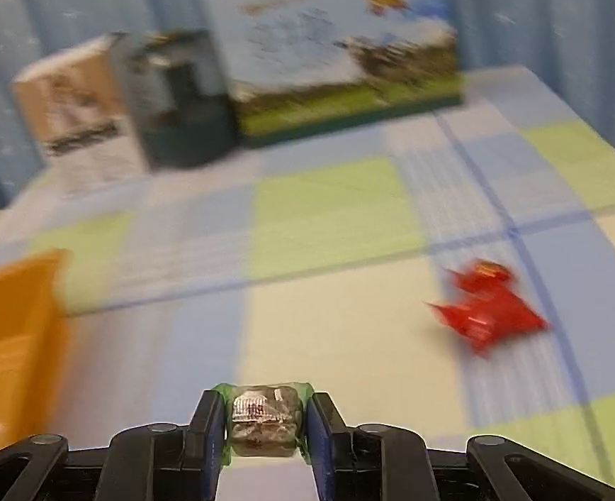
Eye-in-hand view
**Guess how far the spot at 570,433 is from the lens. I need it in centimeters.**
26.1 cm

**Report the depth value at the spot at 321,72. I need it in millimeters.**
597 mm

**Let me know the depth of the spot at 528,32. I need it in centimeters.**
71.4 cm

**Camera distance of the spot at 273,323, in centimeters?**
39.0 cm

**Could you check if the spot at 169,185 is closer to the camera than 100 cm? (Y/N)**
Y

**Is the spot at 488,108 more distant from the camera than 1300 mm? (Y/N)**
N

